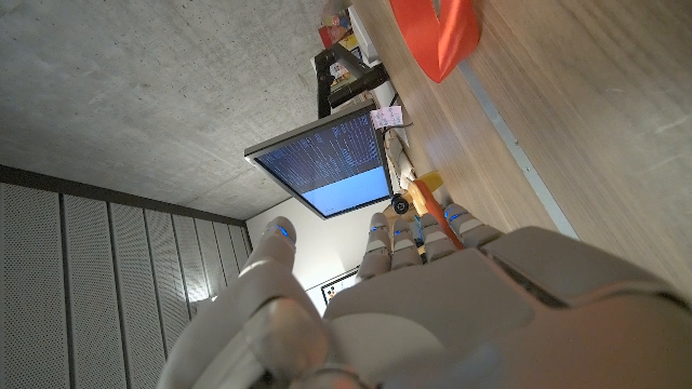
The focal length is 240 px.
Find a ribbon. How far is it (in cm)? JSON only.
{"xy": [440, 38], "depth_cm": 21.5}
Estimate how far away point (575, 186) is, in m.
0.184
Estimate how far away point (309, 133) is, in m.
0.626
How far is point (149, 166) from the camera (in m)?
1.460
